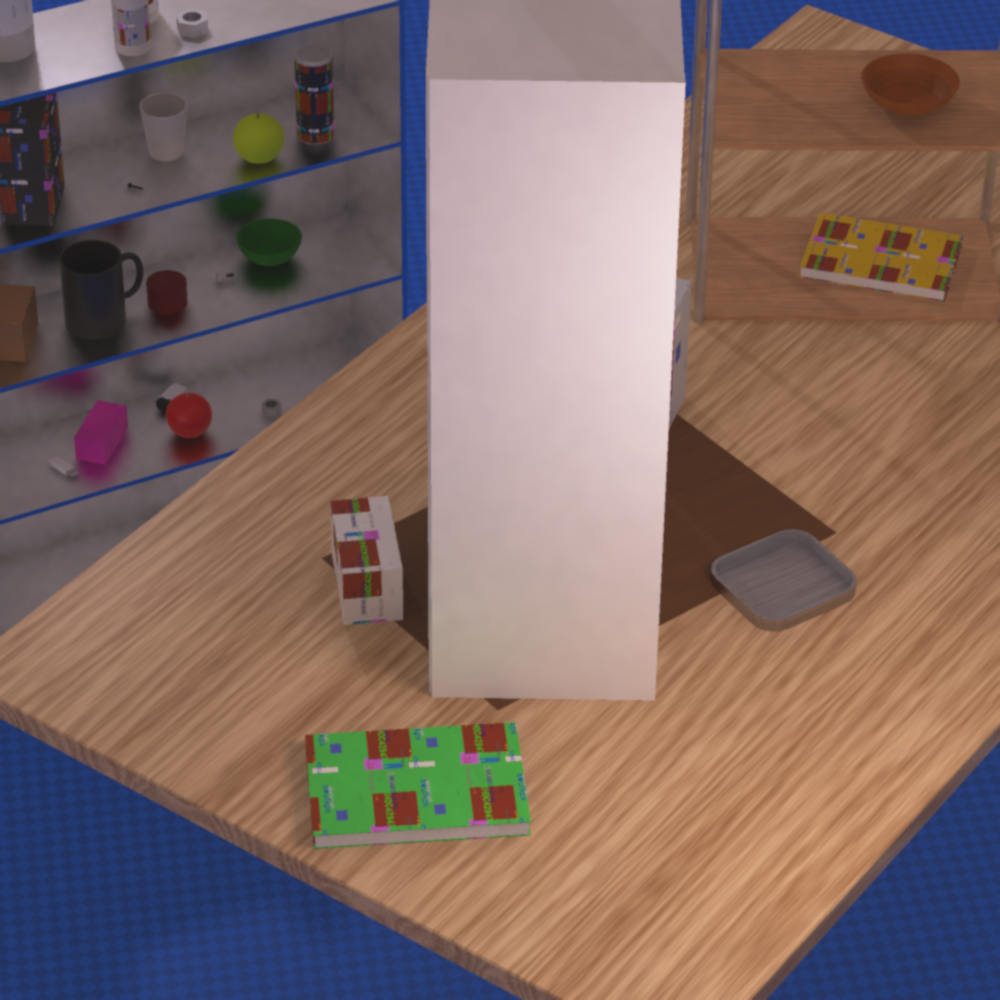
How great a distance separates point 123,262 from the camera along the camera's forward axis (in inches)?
196.50

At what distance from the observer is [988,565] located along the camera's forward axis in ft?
12.54

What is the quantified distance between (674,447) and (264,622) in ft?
1.79

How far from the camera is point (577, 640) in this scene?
3.59 m

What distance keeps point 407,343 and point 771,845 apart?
91.8 cm

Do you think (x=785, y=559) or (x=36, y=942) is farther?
(x=36, y=942)

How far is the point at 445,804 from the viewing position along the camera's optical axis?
349.5cm

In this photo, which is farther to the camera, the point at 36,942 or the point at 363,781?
the point at 36,942

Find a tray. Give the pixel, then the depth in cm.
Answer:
(783, 580), 379.3 cm

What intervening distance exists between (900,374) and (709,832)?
80.7 cm

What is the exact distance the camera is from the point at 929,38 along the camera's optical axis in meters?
6.39

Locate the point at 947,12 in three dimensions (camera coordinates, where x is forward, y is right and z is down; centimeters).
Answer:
(646.3, 82.5, -89.9)

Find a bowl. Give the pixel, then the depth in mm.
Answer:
[910, 83], 4108 mm

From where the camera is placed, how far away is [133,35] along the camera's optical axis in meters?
4.58

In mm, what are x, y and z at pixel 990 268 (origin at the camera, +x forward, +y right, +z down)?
(4247, 594, -281)

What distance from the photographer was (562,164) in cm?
322.9

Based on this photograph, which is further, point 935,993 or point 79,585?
point 935,993

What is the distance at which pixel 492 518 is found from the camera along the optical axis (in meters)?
3.49

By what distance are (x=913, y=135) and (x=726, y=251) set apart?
0.33 metres
